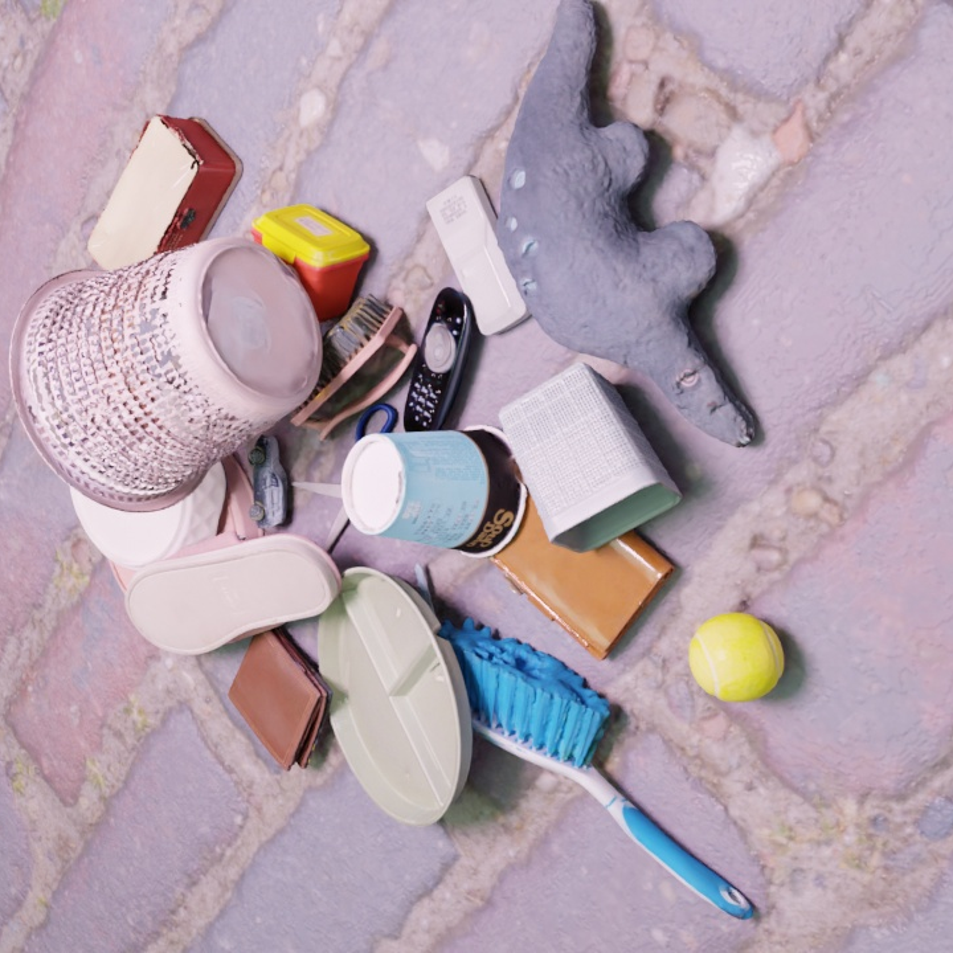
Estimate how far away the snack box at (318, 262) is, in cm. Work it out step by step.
Opposite edges: (264, 212), (345, 313)
Actual size ~ 11.3 cm
Size in pixels = sqrt((345 - 264)**2 + (313 - 212)**2) = 129 px
Focal length ~ 1210 px
Depth = focal length * actual size / size in pixels = 1210 * 11.3 / 129 = 106.0 cm
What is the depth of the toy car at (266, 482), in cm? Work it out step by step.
Opposite edges: (267, 434), (271, 530)
Actual size ~ 9.1 cm
Size in pixels = sqrt((271 - 267)**2 + (530 - 434)**2) = 96 px
Depth = focal length * actual size / size in pixels = 1210 * 9.1 / 96 = 114.7 cm
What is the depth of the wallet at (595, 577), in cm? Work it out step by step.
Opposite edges: (527, 498), (652, 597)
Actual size ~ 12.7 cm
Size in pixels = sqrt((652 - 527)**2 + (597 - 498)**2) = 159 px
Depth = focal length * actual size / size in pixels = 1210 * 12.7 / 159 = 96.6 cm
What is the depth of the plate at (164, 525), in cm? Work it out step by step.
Opposite edges: (78, 521), (227, 494)
Actual size ~ 15.3 cm
Size in pixels = sqrt((227 - 78)**2 + (521 - 494)**2) = 151 px
Depth = focal length * actual size / size in pixels = 1210 * 15.3 / 151 = 122.6 cm
